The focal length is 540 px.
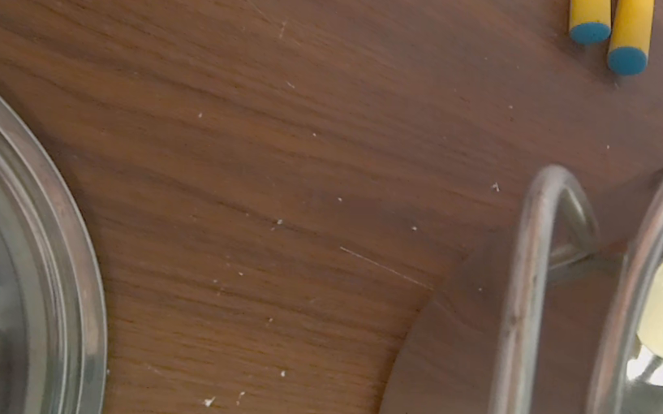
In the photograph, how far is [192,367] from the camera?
251 mm

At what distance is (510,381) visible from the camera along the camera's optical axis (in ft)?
0.279

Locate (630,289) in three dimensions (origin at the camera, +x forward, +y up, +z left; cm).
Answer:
(10.4, -1.7, -6.3)

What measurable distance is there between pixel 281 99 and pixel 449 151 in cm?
9.3

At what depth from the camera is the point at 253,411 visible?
0.830 feet

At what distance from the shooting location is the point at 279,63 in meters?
0.291

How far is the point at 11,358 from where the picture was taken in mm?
239

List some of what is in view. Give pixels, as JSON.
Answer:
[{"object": "wire handle", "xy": [531, 295]}]

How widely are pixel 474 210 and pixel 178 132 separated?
152mm

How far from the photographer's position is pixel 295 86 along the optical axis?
0.291 metres

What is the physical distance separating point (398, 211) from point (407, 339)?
0.205 feet

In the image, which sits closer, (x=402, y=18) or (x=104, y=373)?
(x=104, y=373)

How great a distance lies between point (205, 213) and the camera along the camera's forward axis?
267mm

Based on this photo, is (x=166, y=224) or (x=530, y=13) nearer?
(x=166, y=224)

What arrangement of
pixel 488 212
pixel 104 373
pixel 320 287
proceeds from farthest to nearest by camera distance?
pixel 488 212
pixel 320 287
pixel 104 373

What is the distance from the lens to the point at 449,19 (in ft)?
1.066

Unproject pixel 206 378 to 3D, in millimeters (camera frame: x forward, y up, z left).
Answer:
(252, -68, 49)

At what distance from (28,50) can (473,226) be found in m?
0.212
